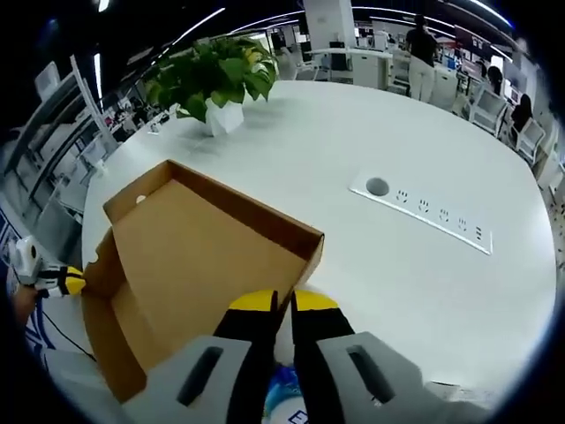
Q: How much more distant than the point at (184, 273) is the point at (329, 59)? Answer in inches. Roughly is fine.
A: 116 in.
Q: How much more distant than the point at (238, 243) is the point at (324, 133)? Answer in inches. Roughly is fine.
A: 9 in.
Q: How much more distant than the point at (266, 132) is the point at (302, 79)? Answer in inches. Roughly is fine.
A: 62 in.
Q: How far into the scene is the point at (236, 158), counting from the camera? Answer in inches. Roughly is fine.
A: 16 in.
Q: What's the straight distance from the point at (266, 132) over to the point at (302, 79)? Answer in inches. Roughly is fine.
A: 87 in.
